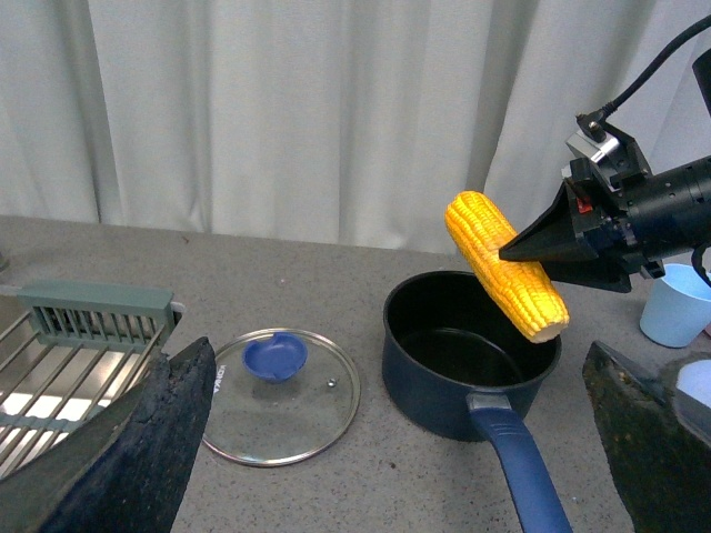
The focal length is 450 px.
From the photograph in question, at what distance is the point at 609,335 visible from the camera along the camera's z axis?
0.567 m

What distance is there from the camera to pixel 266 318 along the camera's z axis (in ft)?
1.816

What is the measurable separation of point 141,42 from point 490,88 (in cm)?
45.2

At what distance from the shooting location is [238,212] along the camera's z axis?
27.34 inches

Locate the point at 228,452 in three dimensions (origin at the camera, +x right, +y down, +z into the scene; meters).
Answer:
(-0.112, 0.158, 0.391)

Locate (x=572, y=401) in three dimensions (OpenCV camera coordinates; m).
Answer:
(0.231, 0.135, 0.467)

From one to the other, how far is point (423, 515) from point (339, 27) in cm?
53.4

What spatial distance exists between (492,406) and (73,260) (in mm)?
603

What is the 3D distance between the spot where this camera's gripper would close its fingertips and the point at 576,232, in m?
0.222

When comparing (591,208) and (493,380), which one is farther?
(493,380)

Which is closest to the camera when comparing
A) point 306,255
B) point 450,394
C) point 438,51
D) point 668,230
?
point 668,230

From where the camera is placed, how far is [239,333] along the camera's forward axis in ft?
1.735

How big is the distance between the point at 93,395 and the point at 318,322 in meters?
0.277

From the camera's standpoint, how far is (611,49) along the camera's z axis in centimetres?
54.4

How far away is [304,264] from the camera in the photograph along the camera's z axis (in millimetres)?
655

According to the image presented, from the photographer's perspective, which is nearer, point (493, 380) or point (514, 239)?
point (514, 239)

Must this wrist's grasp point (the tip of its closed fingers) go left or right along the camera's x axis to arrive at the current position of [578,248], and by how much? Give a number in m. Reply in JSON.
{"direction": "right", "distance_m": 0.132}

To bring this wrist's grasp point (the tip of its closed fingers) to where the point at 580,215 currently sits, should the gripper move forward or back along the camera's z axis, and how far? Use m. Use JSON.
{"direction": "forward", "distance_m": 0.178}

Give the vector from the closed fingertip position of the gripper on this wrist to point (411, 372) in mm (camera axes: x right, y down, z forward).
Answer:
(40, 70, 295)

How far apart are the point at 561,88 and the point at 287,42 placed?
35.0 cm

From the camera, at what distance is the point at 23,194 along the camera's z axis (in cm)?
70.5

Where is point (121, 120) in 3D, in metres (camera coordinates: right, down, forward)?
(-0.322, -0.212, 0.608)

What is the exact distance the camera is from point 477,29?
524 millimetres

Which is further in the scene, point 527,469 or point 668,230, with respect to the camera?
point 527,469

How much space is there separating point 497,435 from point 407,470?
0.107m

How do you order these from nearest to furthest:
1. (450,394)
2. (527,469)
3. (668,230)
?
(668,230) < (527,469) < (450,394)

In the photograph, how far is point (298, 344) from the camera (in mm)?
438
